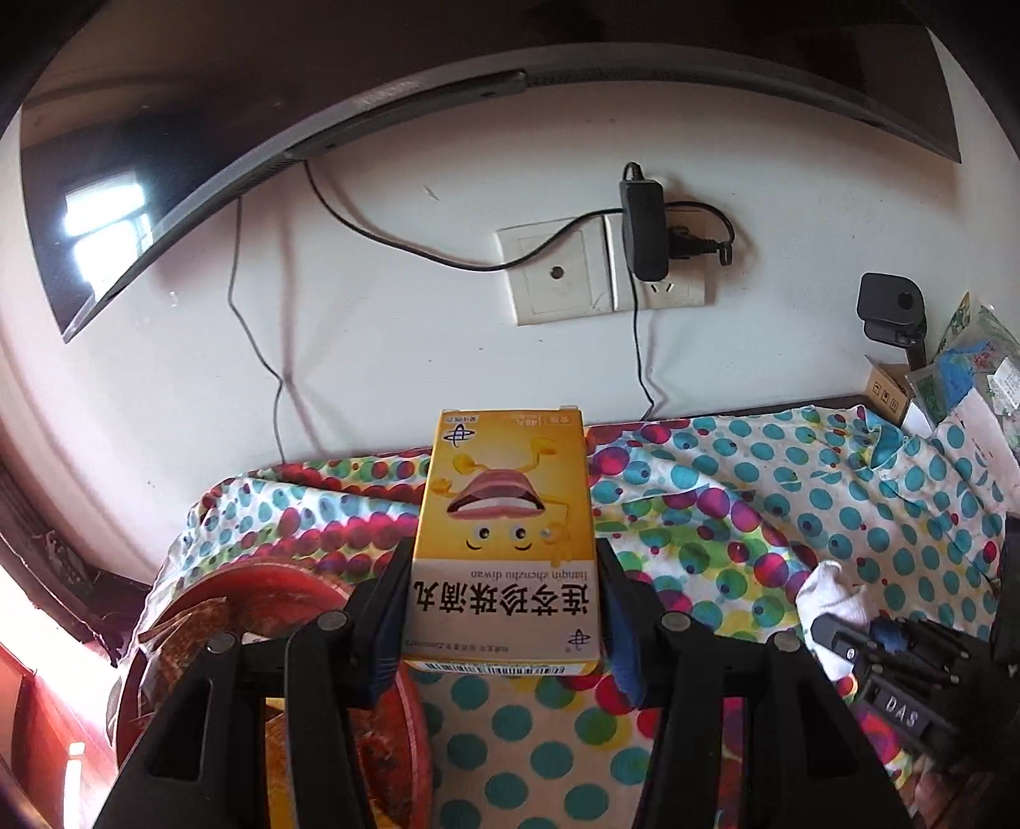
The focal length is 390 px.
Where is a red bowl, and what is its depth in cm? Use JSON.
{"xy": [376, 721], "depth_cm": 19.8}
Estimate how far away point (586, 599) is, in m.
0.09
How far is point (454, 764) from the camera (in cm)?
17.1
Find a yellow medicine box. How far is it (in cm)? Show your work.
Position in the image: (507, 541)
Endpoints: (416, 536), (593, 541)
Size in the image = sqrt((593 - 416)^2 + (541 - 536)^2) = 177 px
Physical size ≈ 4.8 cm
Depth = focal length * physical size / size in the image = 390 * 4.8 / 177 = 10.6 cm
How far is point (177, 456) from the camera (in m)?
0.47
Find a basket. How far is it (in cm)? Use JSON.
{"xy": [191, 613], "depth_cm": 23.5}
